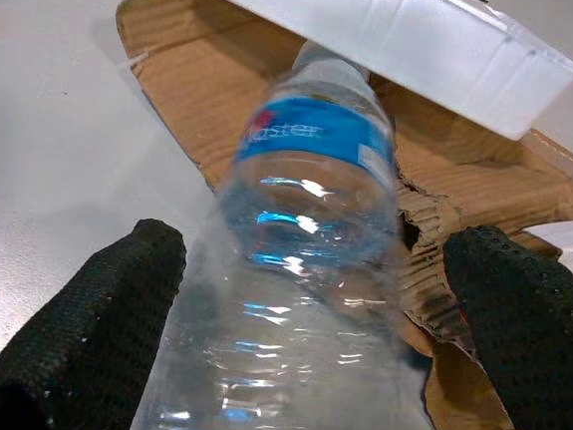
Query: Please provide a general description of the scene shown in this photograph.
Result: A clear plastic bottle with a blue label is seen between two dark, textured gripper fingers. Behind it are a torn piece of brown cardboard and a translucent white plastic container. The items are above or upon a pale grey surface.
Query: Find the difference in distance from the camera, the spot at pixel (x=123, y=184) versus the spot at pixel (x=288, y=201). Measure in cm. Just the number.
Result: 3.3
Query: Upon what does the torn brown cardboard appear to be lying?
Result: On a pale grey surface.
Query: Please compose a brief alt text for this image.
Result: A clear plastic bottle between two black gripper fingers, with torn cardboard behind it.
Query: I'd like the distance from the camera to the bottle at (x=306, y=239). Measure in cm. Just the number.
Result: 10.3
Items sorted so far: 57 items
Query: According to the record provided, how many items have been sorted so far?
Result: 57 items.
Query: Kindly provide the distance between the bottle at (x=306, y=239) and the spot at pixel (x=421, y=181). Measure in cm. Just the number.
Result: 8.0
